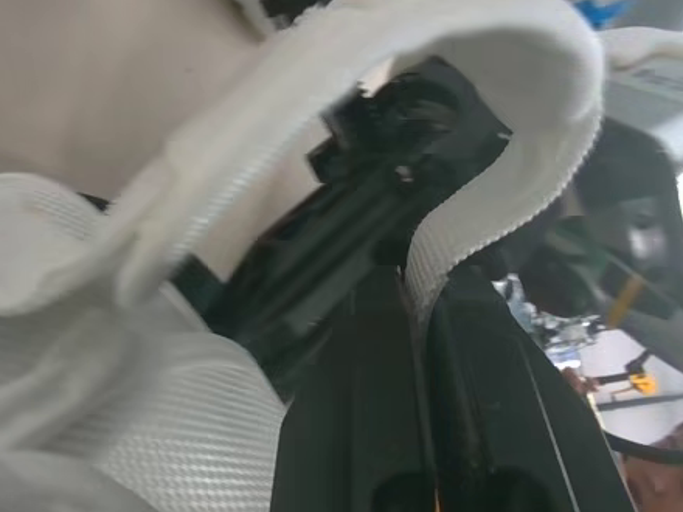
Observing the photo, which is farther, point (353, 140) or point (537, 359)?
point (353, 140)

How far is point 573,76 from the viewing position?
0.066 meters

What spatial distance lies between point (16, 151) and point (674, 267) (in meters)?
0.134

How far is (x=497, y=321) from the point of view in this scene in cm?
7.1

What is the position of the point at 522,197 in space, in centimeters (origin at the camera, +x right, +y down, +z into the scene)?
(2.4, -0.8, 8.1)

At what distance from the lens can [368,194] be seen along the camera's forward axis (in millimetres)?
144

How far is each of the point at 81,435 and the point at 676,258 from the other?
0.108 meters

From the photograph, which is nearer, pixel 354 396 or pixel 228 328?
pixel 354 396

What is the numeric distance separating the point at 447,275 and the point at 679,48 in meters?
0.077

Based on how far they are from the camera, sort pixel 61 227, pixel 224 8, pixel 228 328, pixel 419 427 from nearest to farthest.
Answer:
1. pixel 419 427
2. pixel 61 227
3. pixel 228 328
4. pixel 224 8

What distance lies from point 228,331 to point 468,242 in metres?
0.072

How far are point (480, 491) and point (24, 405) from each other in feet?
0.192

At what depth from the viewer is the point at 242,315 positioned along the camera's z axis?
0.445ft

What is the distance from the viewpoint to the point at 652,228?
119mm

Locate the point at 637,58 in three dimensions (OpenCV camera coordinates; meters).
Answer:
(0.060, -0.040, 0.122)

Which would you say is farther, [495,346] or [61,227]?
[61,227]

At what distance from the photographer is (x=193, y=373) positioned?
0.095m

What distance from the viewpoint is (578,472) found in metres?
0.057

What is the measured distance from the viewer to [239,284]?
140 millimetres

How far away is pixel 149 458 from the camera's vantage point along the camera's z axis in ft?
0.283

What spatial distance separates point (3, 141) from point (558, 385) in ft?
0.368

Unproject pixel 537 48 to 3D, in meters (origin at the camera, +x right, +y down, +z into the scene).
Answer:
(0.021, -0.022, 0.064)

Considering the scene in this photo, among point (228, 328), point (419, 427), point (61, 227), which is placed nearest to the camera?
point (419, 427)
